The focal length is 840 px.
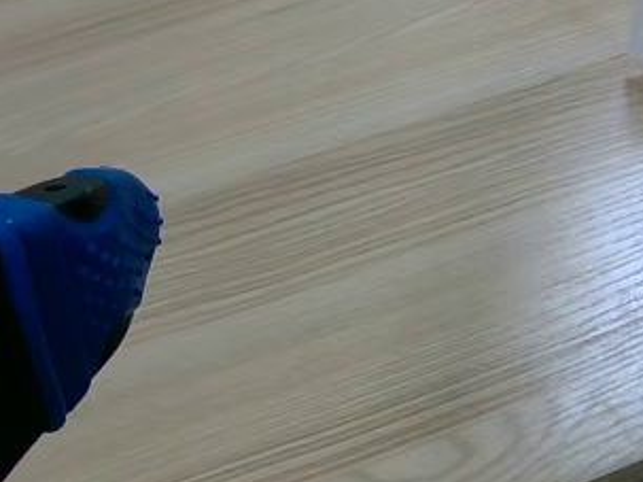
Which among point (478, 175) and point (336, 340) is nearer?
point (336, 340)

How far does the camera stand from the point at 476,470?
0.294m

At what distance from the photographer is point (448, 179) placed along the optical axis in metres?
0.387

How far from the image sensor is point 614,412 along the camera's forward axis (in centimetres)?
29.6

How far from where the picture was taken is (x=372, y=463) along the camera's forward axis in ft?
1.001

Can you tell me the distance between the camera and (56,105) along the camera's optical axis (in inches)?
19.23

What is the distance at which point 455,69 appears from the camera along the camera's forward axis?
0.438m

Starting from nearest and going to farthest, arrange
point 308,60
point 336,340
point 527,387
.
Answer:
point 527,387, point 336,340, point 308,60

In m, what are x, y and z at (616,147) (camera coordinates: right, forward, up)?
(0.138, 0.376, 0.043)

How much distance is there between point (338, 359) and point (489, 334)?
0.060 metres

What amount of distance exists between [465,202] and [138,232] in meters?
0.281

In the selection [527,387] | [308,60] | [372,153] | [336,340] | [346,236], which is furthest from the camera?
[308,60]

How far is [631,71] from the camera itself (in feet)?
1.335

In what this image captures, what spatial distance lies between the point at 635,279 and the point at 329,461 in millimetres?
140

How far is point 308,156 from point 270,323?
0.326 feet

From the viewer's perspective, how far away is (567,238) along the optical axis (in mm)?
349

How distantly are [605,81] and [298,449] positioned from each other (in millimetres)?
236

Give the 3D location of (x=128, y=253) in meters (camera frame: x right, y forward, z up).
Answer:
(-0.024, 0.108, -0.001)

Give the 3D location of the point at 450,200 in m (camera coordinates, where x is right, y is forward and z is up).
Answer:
(0.059, 0.378, 0.019)

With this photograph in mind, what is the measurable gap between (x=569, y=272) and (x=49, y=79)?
13.05 inches

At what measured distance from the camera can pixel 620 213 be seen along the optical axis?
351mm

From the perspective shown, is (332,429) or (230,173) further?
(230,173)

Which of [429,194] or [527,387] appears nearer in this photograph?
[527,387]
